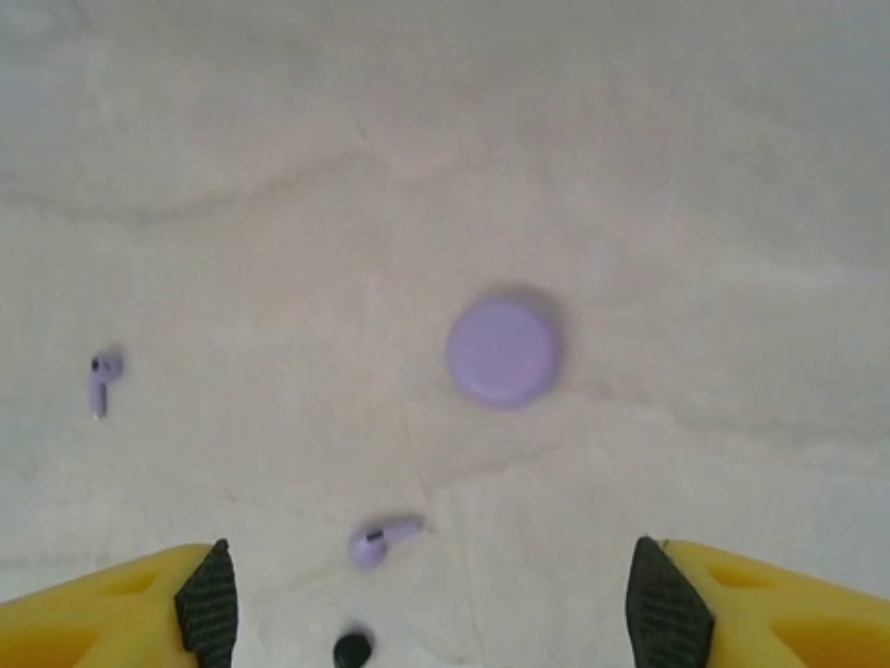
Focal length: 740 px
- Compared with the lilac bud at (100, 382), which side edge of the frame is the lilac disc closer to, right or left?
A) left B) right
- B
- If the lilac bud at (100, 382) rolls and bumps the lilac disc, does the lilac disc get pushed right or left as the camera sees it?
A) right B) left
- A
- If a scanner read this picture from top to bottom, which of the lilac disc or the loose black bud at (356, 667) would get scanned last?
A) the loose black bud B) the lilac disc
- A
